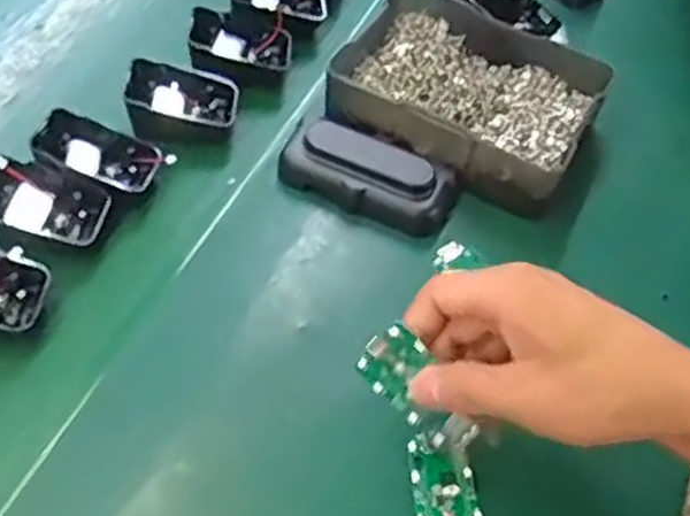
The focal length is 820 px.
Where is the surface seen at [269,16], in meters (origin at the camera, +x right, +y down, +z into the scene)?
(-0.053, -0.169, 0.580)

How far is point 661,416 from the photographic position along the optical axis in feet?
1.065

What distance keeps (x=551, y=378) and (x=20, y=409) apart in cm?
27.5

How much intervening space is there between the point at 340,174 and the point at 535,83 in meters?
0.160

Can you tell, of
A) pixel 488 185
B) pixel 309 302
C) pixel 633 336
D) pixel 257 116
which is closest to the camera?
pixel 633 336

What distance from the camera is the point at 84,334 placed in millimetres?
454

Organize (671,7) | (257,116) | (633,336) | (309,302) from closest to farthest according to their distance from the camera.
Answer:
1. (633,336)
2. (309,302)
3. (257,116)
4. (671,7)

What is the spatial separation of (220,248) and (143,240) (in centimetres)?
4.6

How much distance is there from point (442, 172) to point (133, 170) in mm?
189

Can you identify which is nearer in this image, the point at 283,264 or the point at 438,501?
the point at 438,501

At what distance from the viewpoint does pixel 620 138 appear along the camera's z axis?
22.07 inches

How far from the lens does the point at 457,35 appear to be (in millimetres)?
578

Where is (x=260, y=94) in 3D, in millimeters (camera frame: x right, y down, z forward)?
(-60, -115, 584)

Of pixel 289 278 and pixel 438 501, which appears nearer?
pixel 438 501

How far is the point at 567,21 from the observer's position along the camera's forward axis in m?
0.642

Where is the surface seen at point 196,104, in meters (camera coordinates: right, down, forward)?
(-0.097, -0.100, 0.541)

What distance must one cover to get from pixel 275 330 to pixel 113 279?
0.098 m

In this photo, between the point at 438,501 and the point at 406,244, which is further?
the point at 406,244

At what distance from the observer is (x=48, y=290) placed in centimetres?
45.6

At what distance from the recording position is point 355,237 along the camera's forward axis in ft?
1.621

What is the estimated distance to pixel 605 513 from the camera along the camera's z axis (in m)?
0.397

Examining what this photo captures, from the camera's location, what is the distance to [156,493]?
396 millimetres

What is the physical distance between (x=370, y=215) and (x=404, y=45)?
13.9 centimetres
